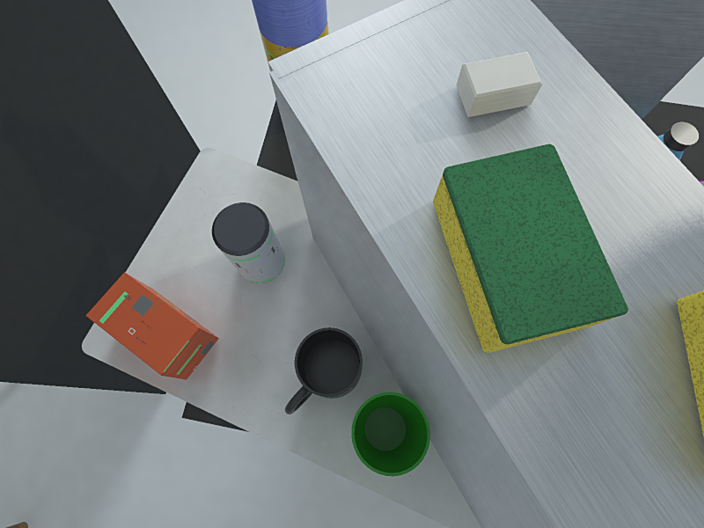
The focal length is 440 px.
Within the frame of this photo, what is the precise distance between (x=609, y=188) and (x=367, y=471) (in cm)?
41.2

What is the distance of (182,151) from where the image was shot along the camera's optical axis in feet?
3.468

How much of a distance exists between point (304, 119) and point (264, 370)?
1.191ft

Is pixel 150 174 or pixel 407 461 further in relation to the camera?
pixel 150 174

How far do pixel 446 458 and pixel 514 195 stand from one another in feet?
1.156

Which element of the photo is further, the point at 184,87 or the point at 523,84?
the point at 184,87

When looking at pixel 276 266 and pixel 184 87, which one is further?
pixel 184 87

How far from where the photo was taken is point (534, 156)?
24.5 cm

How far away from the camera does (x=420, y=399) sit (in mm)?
439

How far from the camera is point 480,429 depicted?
267 mm

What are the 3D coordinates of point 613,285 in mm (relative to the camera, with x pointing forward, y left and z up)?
(221, -132, -11)

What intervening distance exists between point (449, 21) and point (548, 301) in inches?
9.07

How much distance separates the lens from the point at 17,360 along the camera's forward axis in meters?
0.670

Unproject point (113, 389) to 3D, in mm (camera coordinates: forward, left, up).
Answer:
(945, 515, -271)

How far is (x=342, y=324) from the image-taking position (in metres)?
0.583

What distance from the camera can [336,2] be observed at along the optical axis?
1.638 m

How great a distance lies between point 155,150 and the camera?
940mm
